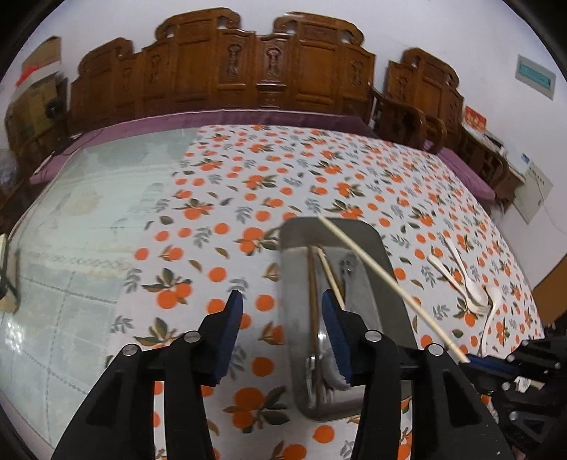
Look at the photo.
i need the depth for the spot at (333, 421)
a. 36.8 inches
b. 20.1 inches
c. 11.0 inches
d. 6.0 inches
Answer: d.
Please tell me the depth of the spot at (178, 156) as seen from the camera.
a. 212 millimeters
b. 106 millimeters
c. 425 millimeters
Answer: c.
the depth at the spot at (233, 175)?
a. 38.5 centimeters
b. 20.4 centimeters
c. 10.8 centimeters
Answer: a.
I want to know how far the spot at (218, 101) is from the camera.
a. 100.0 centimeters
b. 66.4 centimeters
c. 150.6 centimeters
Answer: a.
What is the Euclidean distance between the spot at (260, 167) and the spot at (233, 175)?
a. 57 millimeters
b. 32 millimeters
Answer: a.
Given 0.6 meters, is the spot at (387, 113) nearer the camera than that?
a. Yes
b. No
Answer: b.
